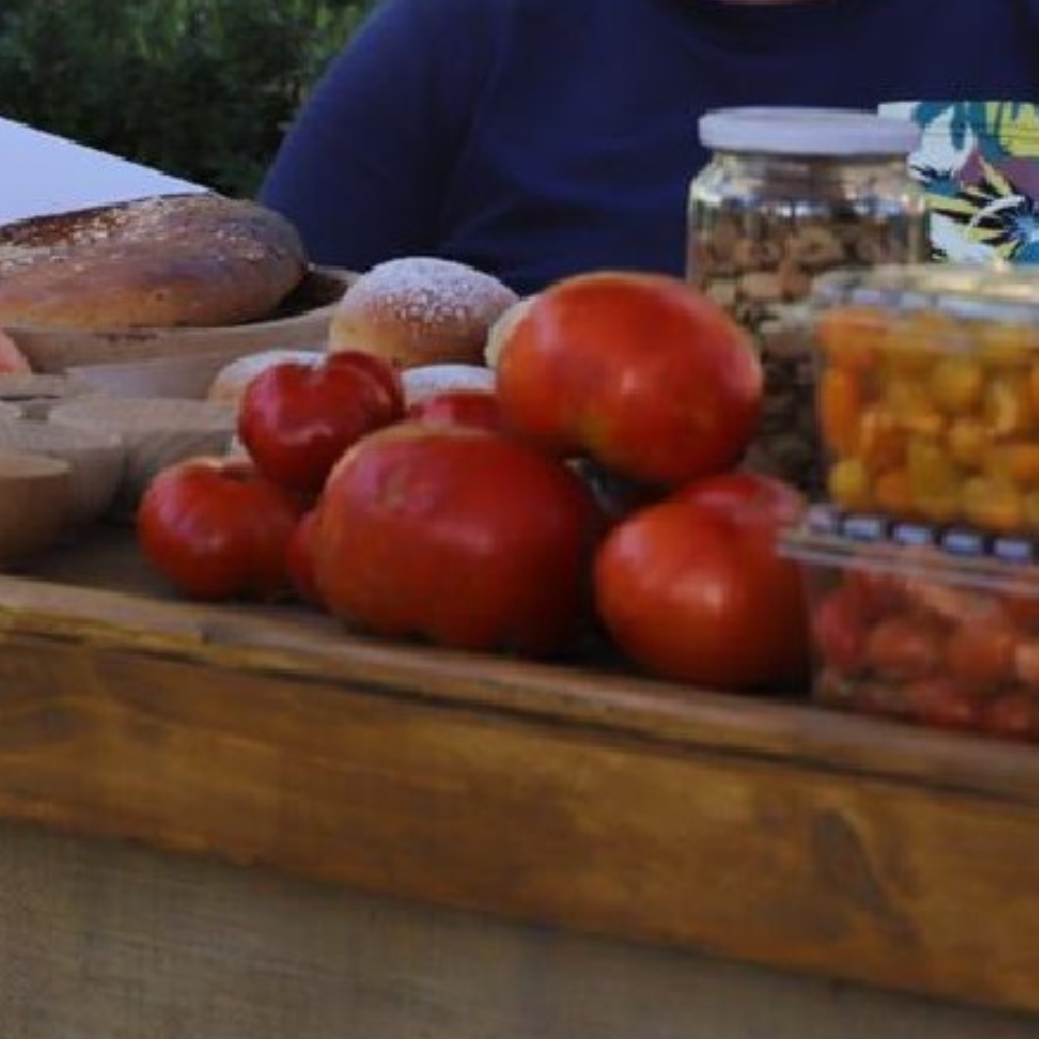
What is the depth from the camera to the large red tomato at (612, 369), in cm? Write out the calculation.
Edges: (494, 382), (762, 382)
Physical span across the view: about 14.2 cm
Span in the image = 762 - 494 = 268 px
Focal length: about 8390 px
Distance from the camera = focal length * physical span / span in the image = 8390 * 14.2 / 268 = 444.5 cm
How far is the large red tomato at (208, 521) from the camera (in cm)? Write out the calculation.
Edges: (134, 527), (298, 527)
Physical span across the view: about 9.1 cm
Span in the image = 298 - 134 = 164 px
Distance from the camera = focal length * physical span / span in the image = 8390 * 9.1 / 164 = 465.5 cm
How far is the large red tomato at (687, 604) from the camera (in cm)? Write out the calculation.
Edges: (592, 592), (802, 592)
Physical span across the view: about 10.7 cm
Span in the image = 802 - 592 = 210 px
Distance from the camera = focal length * physical span / span in the image = 8390 * 10.7 / 210 = 427.5 cm
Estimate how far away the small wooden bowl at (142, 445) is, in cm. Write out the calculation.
Edges: (50, 418), (233, 427)
Physical span across the view: about 11.5 cm
Span in the image = sqrt((233 - 50)^2 + (427 - 418)^2) = 183 px
Distance from the camera = focal length * physical span / span in the image = 8390 * 11.5 / 183 = 527.2 cm
